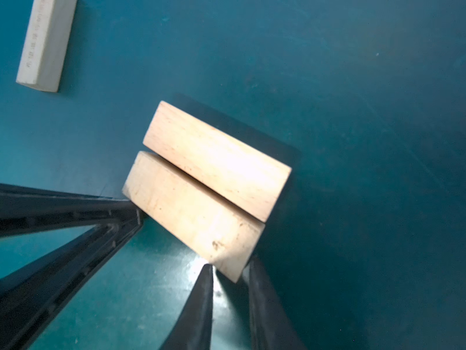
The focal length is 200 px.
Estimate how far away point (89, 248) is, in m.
0.091
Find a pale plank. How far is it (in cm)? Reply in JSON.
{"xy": [210, 225], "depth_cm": 8.9}
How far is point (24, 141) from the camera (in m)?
0.166
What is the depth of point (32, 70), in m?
0.145
